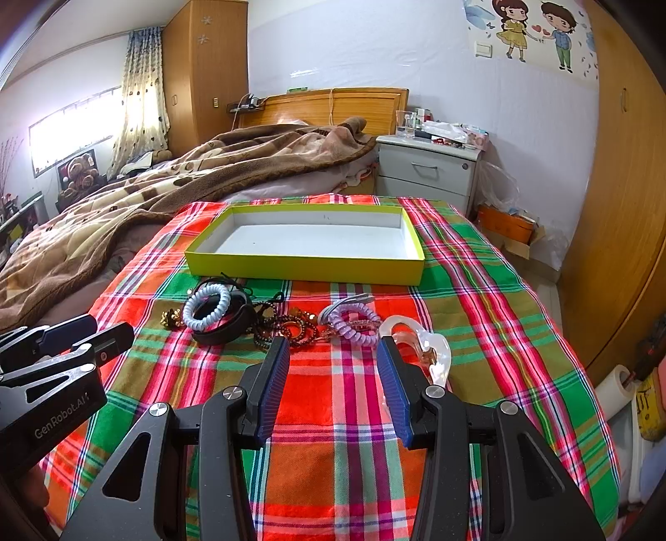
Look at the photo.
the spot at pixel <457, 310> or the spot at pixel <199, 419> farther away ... the spot at pixel <457, 310>
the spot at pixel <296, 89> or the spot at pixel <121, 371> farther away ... the spot at pixel <296, 89>
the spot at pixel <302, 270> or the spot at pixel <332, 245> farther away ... the spot at pixel <332, 245>
